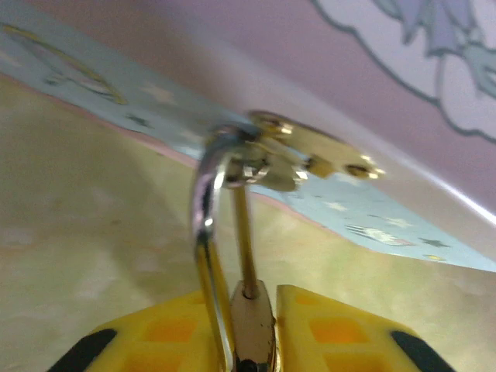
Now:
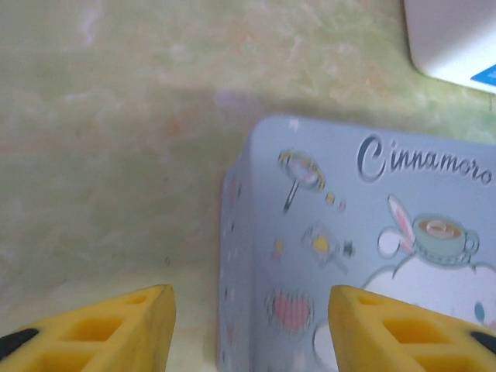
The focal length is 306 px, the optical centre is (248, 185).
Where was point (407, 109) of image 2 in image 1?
out of view
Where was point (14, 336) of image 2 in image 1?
on the gripper
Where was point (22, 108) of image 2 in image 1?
out of view
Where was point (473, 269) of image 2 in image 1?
out of view
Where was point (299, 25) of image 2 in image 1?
out of view
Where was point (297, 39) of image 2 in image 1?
out of view
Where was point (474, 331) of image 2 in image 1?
on the gripper
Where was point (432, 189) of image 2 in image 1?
out of view
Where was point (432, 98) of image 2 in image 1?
out of view
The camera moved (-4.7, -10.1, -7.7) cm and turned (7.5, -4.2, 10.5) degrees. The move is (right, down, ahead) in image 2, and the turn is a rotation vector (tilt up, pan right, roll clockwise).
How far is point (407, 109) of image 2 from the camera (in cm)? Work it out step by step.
In image 1: out of view, so can't triangulate
Depth by eye ≈ 25.6 cm
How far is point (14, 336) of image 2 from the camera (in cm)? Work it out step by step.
In image 1: it moves with the camera, so can't triangulate
Depth by eye ≈ 6.2 cm
